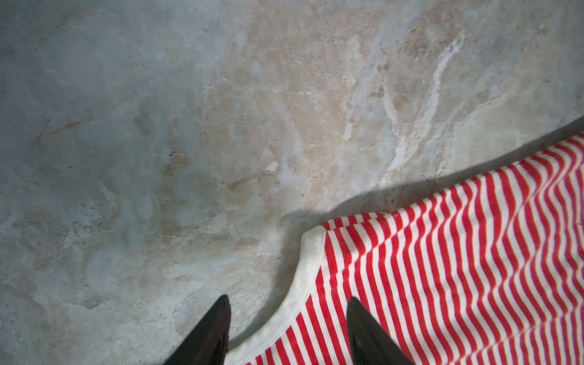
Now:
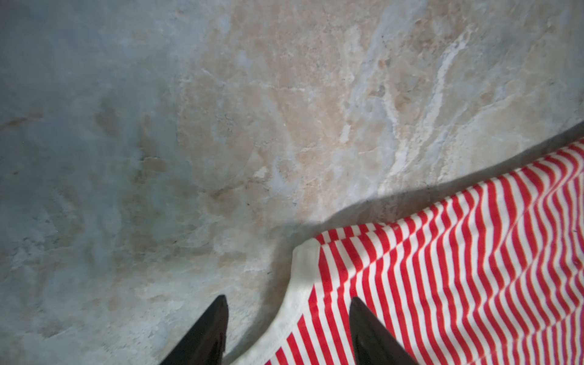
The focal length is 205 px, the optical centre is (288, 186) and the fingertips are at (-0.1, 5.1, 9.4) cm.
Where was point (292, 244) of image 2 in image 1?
[300, 231]
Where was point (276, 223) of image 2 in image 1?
[286, 212]
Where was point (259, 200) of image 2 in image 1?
[270, 191]
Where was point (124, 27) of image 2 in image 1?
[159, 45]
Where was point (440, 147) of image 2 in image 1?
[438, 143]
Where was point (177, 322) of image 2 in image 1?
[198, 300]
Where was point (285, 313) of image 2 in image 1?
[294, 293]
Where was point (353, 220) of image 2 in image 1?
[357, 210]
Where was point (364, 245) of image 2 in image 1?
[367, 231]
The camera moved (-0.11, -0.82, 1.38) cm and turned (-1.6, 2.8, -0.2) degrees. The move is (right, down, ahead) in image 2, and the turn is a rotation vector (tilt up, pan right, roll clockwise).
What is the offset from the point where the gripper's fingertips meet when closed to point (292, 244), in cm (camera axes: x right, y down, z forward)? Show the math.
In image 1: (300, 231)
Lens distortion: small
With the camera's turn undone = (300, 231) rotated by (1.6, -2.8, 0.2) degrees = (290, 225)
Shift in y = 225 - 244 = -19 px
Pixels from centre = 225 - 186 = 39 px
Depth = (focal length · move down - pixels from centre · move ahead) / shift = (205 · (-0.82) - 39 · 1.38) / (-19) = (-168.1 - 53.82) / (-19) = -221.92 / (-19) = 11.7 cm
Right of the camera ≈ 0.3 cm
Down from the camera ≈ 3.0 cm
Offset = (right, down, depth) - fingertips = (0.3, 3.0, 11.7) - (-0.1, 5.1, 9.4) = (0.4, -2.1, 2.3) cm
Between the fingers? no
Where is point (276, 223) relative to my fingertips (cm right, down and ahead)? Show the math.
In image 1: (286, 212)
Lens distortion: small
With the camera's turn undone = (286, 212) rotated by (1.6, -2.8, 0.2) degrees = (276, 206)
Shift in y = 206 - 223 = -17 px
Pixels from centre = 206 - 186 = 20 px
Depth = (focal length · move down - pixels from centre · move ahead) / shift = (205 · (-0.82) - 20 · 1.38) / (-17) = (-168.1 - 27.6) / (-17) = -195.7 / (-17) = 11.5 cm
Right of the camera ≈ -0.6 cm
Down from the camera ≈ 1.9 cm
Offset = (right, down, depth) - fingertips = (-0.6, 1.9, 11.5) - (-0.1, 5.1, 9.4) = (-0.5, -3.2, 2.1) cm
Between the fingers? no
